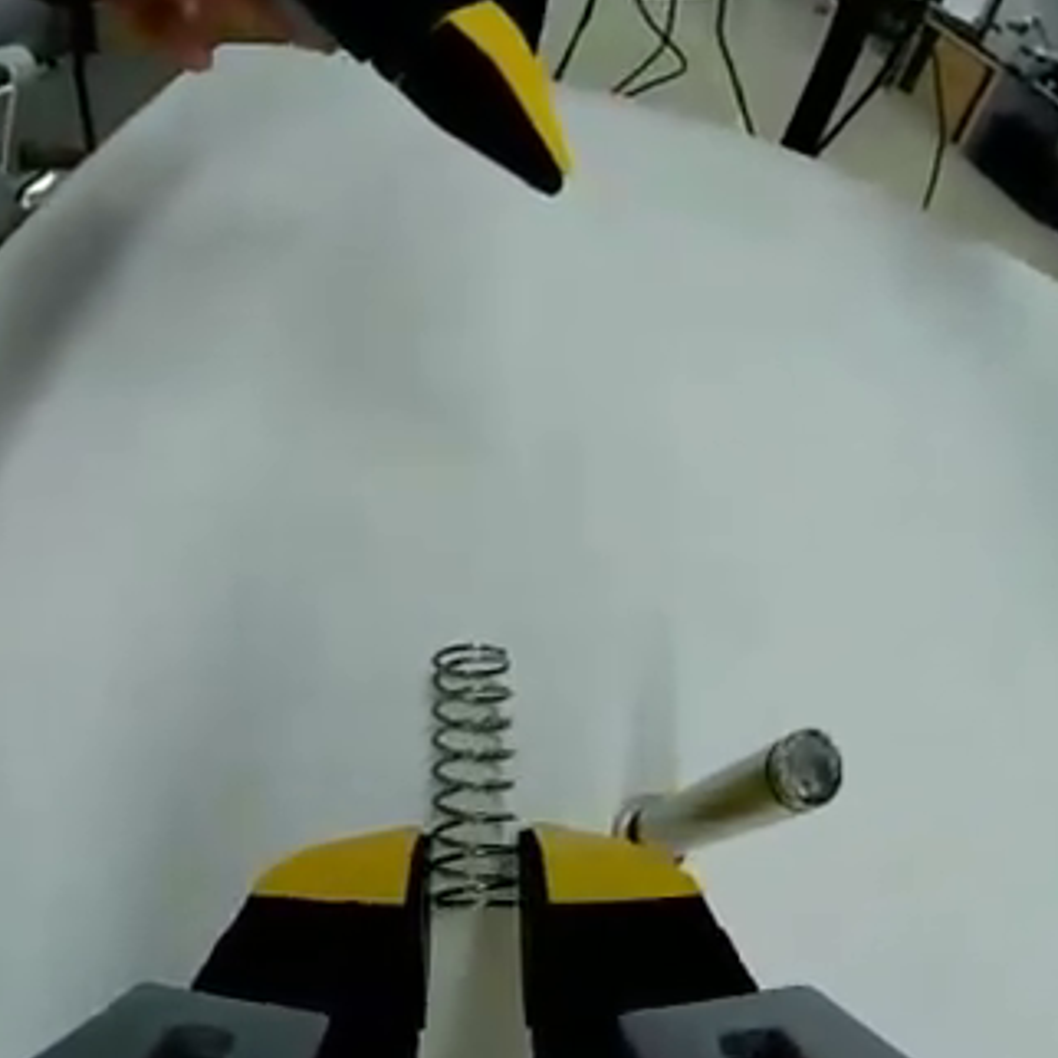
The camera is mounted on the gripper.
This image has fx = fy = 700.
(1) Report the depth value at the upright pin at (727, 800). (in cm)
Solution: 9 centimetres
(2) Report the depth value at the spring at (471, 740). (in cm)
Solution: 13 centimetres
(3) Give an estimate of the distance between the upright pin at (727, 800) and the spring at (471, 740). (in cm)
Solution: 6 centimetres
